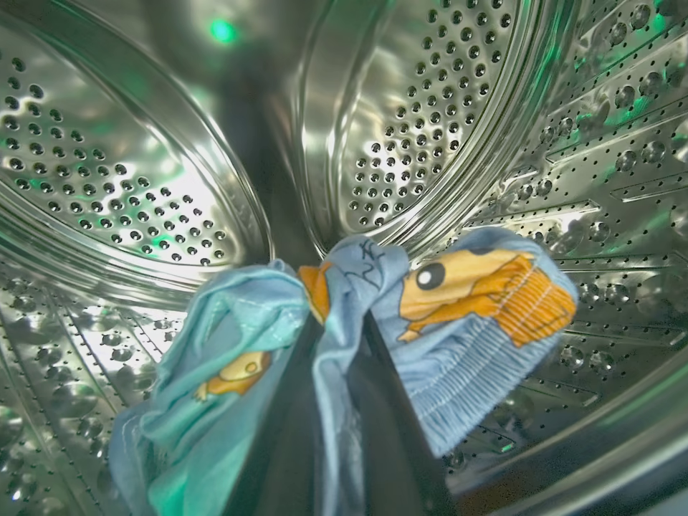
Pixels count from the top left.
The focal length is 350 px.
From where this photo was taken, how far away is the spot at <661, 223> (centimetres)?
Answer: That's 20.9cm.
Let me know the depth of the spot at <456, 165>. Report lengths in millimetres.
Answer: It's about 356mm away.
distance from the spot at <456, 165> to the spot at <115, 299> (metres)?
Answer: About 0.358m.
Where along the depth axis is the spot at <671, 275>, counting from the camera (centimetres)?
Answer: I'd estimate 19.9cm.
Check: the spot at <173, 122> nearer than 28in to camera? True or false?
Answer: true
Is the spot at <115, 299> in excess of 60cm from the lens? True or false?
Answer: false
